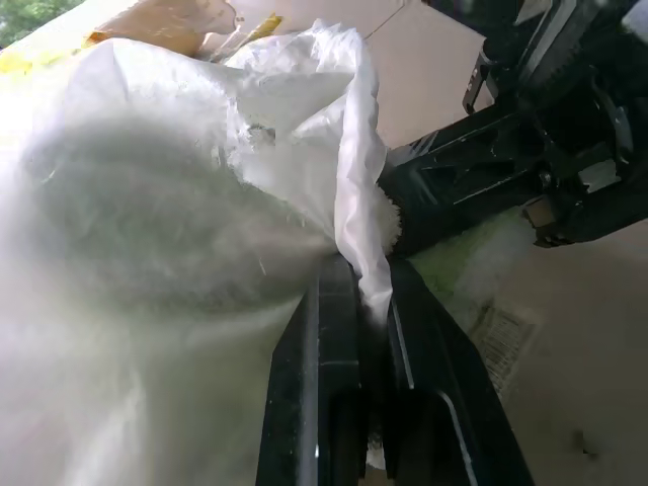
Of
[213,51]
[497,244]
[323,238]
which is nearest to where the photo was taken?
[323,238]

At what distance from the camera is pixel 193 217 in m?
0.090

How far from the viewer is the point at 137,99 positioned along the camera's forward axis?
0.092 metres

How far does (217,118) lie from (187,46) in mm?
251

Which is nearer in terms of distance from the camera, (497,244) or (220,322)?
(220,322)

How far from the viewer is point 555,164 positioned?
0.095 metres

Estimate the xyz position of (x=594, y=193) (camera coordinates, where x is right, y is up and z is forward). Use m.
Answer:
(0.063, 0.012, 0.092)

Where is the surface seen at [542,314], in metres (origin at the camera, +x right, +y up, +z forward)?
(0.071, -0.023, 0.130)

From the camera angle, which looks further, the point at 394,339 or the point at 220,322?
the point at 220,322

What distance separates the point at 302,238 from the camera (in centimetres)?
9.0

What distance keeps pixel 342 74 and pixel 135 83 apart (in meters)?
0.049

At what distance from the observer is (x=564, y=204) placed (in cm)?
9.8

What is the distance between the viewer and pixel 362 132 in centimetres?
8.1

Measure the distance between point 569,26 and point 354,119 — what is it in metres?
0.052

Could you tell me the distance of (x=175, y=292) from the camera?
0.283 feet

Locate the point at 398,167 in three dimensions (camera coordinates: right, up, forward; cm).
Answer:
(1.9, 2.0, 10.3)

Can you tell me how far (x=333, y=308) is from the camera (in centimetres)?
6.6

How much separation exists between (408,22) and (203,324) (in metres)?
0.283

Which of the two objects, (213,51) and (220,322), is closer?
(220,322)

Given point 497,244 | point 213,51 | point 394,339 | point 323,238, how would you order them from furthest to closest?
point 213,51, point 497,244, point 323,238, point 394,339

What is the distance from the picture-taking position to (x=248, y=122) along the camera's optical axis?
9.0 cm

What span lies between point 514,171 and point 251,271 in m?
0.069

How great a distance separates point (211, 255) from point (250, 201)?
0.049 ft
